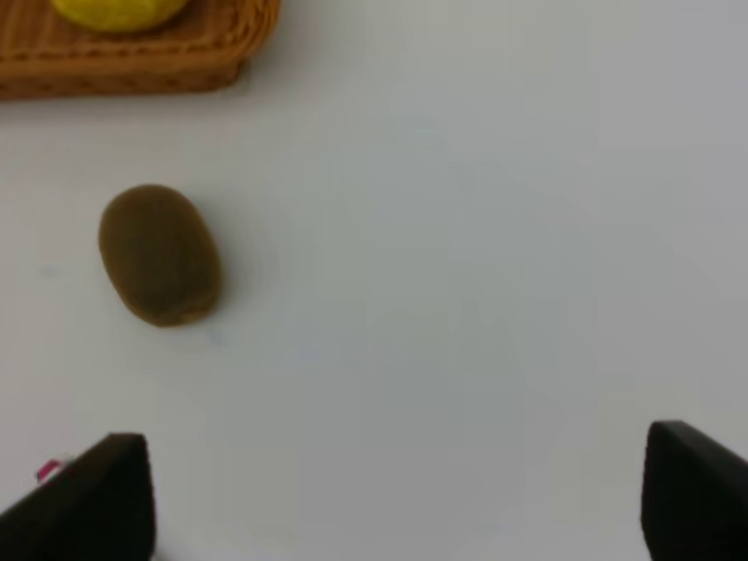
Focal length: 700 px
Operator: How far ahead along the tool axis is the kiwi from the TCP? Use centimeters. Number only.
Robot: 22.5
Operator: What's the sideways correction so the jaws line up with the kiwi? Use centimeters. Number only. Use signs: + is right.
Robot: -10.7
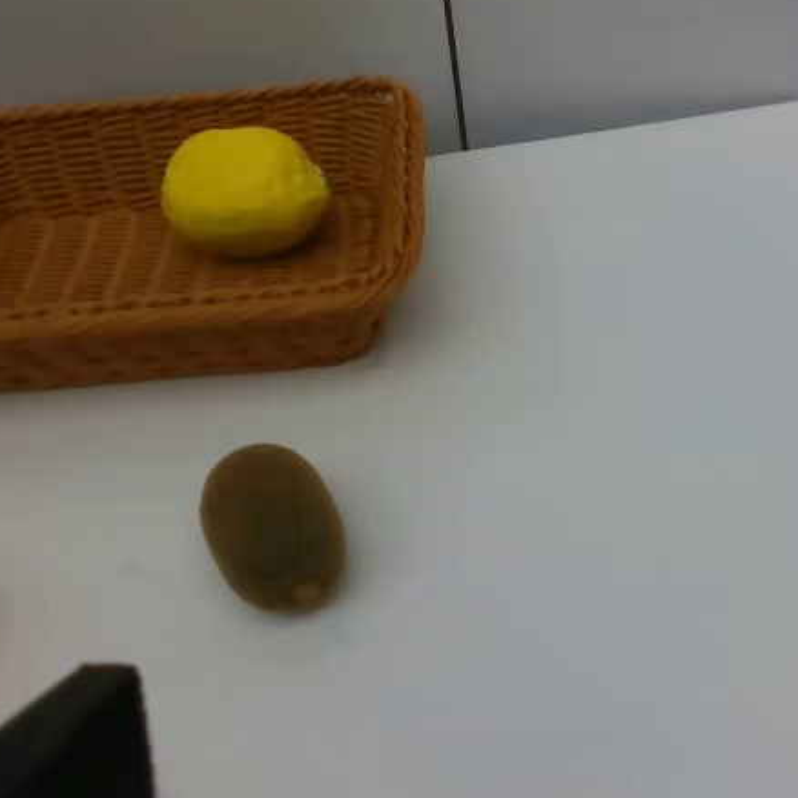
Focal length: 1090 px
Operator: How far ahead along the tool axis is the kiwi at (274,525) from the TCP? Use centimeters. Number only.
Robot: 28.6
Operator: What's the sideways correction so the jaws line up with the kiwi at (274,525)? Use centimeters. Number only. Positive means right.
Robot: -8.9
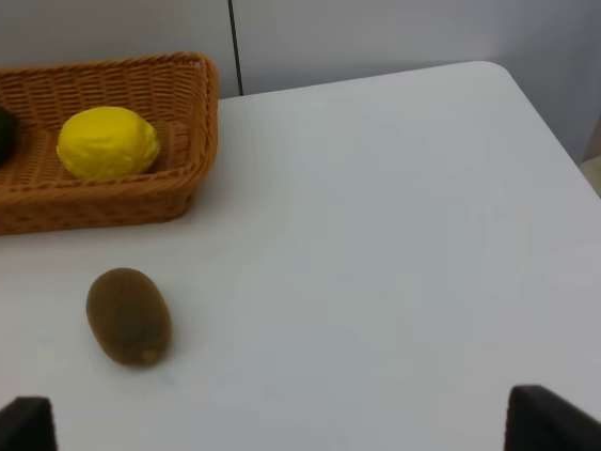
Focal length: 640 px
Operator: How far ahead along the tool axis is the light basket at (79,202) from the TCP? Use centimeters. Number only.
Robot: 38.4
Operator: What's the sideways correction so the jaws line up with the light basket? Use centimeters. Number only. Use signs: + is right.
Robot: -14.2
